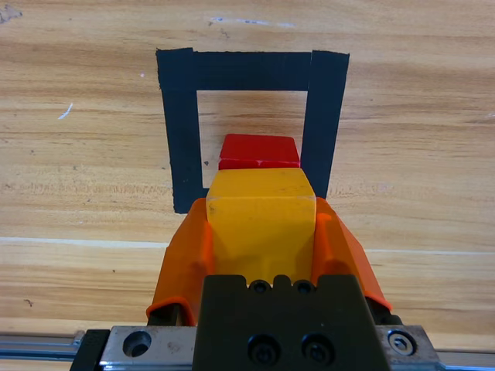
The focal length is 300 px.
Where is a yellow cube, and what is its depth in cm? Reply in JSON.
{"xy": [261, 216], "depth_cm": 11.9}
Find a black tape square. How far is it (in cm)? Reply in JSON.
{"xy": [179, 116], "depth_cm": 17.7}
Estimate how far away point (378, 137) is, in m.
0.18
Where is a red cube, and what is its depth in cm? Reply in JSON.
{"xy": [259, 152], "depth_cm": 15.3}
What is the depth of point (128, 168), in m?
0.20
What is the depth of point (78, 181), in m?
0.20
